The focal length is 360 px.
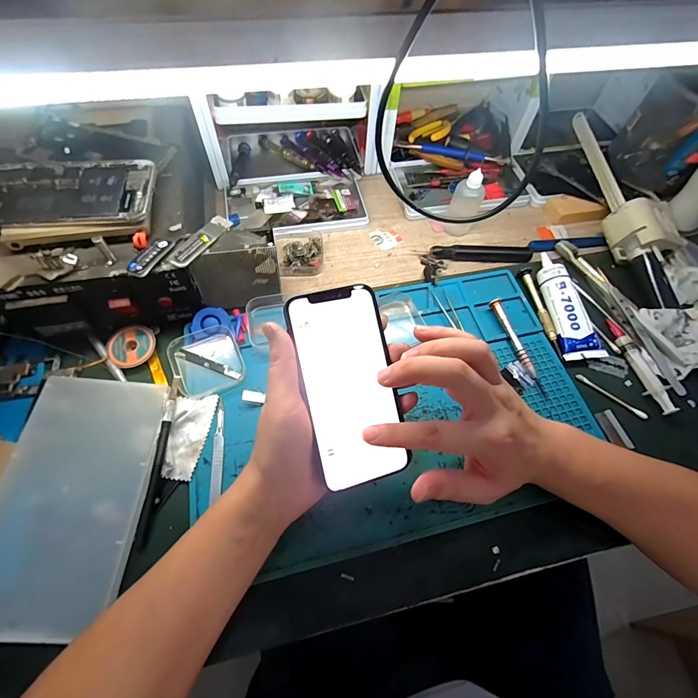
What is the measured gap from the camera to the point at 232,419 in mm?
335

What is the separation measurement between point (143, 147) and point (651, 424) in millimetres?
564

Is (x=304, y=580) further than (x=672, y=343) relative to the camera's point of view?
No

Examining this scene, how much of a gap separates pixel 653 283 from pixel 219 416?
488 mm

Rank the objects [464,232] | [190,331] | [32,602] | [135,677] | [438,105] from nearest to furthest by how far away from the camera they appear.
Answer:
1. [135,677]
2. [32,602]
3. [190,331]
4. [464,232]
5. [438,105]

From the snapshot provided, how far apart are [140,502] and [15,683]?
0.122 metres

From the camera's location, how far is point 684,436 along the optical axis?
0.346 metres

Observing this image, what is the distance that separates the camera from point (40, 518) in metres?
0.273

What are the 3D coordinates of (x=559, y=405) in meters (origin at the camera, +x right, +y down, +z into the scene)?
(0.207, 0.055, 0.356)

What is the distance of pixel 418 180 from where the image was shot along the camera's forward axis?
0.513m

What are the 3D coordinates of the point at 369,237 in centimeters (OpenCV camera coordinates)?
(2.6, -14.2, 46.1)

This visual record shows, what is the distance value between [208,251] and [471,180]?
11.84 inches

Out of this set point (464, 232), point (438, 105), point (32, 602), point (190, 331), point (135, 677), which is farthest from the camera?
point (438, 105)

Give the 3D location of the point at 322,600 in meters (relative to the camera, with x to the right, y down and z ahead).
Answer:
(-0.020, 0.192, 0.275)

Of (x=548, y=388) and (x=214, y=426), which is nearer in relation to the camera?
(x=214, y=426)

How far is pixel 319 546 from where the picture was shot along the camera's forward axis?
290 mm

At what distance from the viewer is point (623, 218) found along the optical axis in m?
0.428

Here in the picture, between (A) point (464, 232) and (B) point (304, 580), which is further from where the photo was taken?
(A) point (464, 232)

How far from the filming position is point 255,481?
9.60 inches

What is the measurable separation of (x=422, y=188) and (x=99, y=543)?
52.8 cm

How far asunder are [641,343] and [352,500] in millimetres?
346

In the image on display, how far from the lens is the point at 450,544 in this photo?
0.968 ft

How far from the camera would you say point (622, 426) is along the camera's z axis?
349 mm
